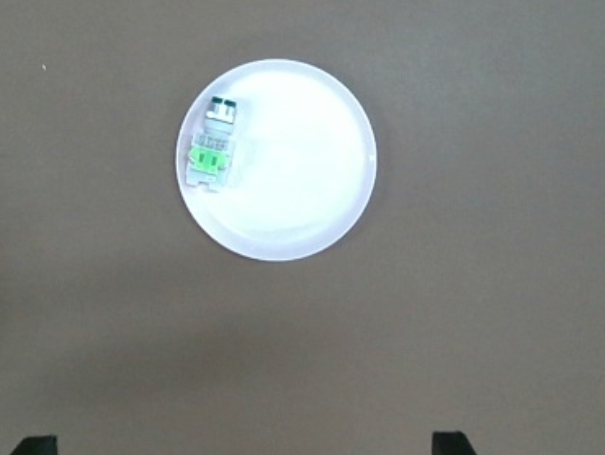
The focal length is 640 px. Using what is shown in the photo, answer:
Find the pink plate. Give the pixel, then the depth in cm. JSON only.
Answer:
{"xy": [301, 205], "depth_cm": 59.4}

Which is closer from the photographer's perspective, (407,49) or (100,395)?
(407,49)

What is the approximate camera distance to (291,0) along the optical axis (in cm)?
57.8

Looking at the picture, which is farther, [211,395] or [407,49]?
[211,395]

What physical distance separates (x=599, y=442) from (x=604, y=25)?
0.399 metres

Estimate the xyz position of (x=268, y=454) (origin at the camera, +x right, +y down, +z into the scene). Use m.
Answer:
(-0.033, 0.224, 0.628)

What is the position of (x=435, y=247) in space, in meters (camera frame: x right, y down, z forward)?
(0.126, 0.019, 0.605)

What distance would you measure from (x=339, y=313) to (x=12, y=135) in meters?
0.355

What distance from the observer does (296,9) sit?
57.9 centimetres

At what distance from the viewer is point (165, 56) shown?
58.4 cm

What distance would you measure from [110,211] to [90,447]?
0.778 feet

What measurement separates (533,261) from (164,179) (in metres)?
0.359

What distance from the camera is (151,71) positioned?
0.585 meters

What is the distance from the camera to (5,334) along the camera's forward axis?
0.614 meters

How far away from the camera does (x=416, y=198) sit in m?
0.599

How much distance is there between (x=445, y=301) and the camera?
24.03 inches

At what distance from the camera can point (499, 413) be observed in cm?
62.3
